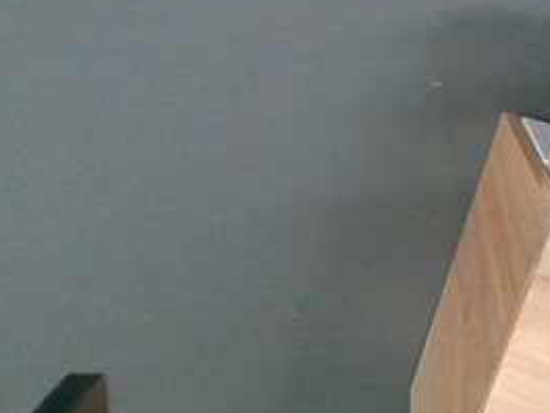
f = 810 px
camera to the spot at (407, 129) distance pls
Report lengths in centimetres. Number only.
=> 60
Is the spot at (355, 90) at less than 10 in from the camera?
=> no
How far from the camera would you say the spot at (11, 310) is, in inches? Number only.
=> 28
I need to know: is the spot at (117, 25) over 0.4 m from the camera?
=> yes
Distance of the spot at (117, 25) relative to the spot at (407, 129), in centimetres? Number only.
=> 23
